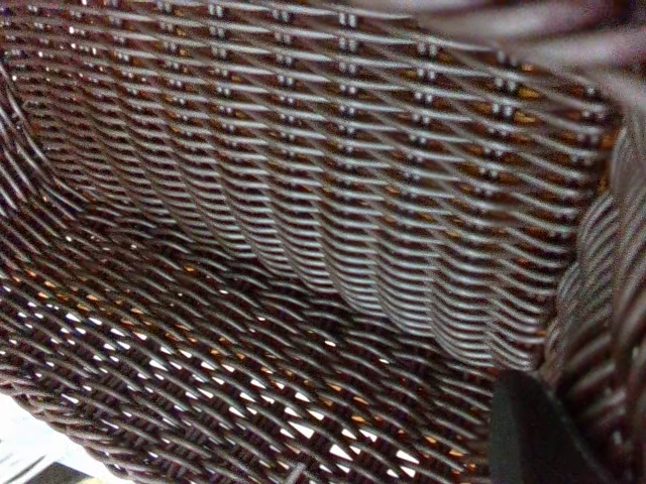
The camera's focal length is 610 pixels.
How much is the distance from the surface at [49, 185] to the surface at [635, 469]? Answer in centimeters. A rough figure will do.
30 centimeters.

Any idea how far the surface at [624, 456] is from the surface at [563, 448]? Answer in centimeters. A rough figure will do.
2 centimeters.

I need to know which of the surface at [531, 435] and the surface at [49, 185] is farther from the camera.
The surface at [49, 185].

